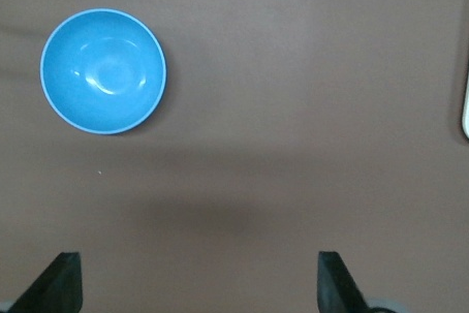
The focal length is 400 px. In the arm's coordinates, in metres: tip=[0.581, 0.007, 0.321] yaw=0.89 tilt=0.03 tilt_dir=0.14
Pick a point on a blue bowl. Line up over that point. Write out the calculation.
Blue bowl: at (102, 67)
Going straight down, the gripper lands at: (211, 130)
Gap right in the picture ~ -0.125 m
Gap up in the picture ~ 0.079 m
Picture right, in the arm's axes = (cos(yaw), sin(yaw)) = (cos(0.89), sin(0.89)) = (0.629, 0.777)
Picture up, in the arm's axes = (-sin(yaw), cos(yaw)) = (-0.777, 0.629)
Move = gap right * picture right + gap up * picture up = -0.125 * (0.629, 0.777) + 0.079 * (-0.777, 0.629) = (-0.140, -0.047) m
Goal = tip + move = (0.581, 0.007) + (-0.140, -0.047) = (0.441, -0.040) m
Length of the move = sqrt((-0.140)**2 + (-0.047)**2) = 0.148 m
Lined up already (within 0.02 m)? 0.148 >= 0.02, so no
